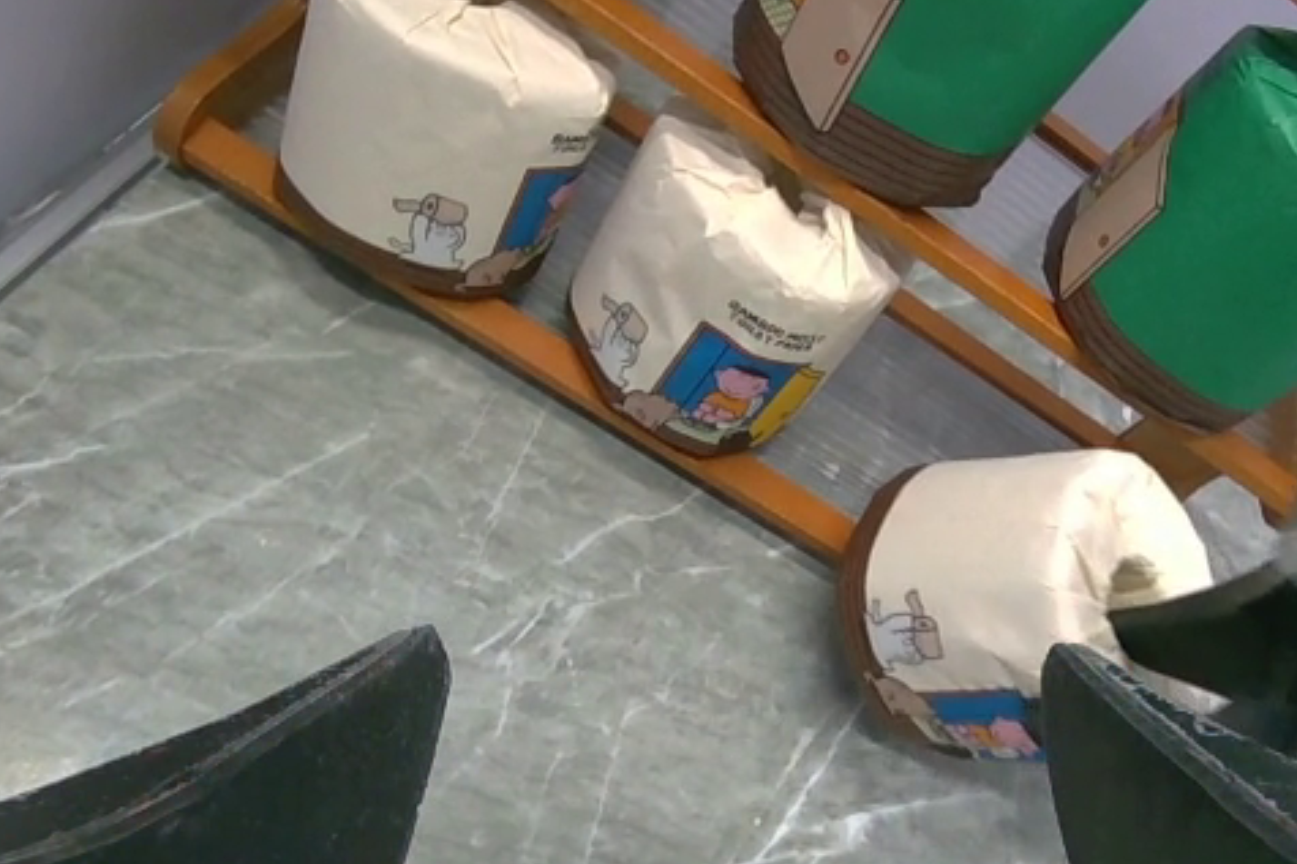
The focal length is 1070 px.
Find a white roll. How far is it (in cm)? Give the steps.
Position in the image: (448, 113)
Edges: (353, 235), (477, 7)
Size in pixels = √((477 - 353)² + (235 - 7)²) = 260 px
True size ≈ 10.0 cm
Depth = focal length × true size / size in pixels = 1070 × 10.0 / 260 = 41.2 cm
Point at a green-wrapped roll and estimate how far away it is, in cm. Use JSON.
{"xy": [1271, 222], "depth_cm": 35.5}
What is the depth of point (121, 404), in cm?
39.5
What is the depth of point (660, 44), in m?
0.381
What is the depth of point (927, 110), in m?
0.366
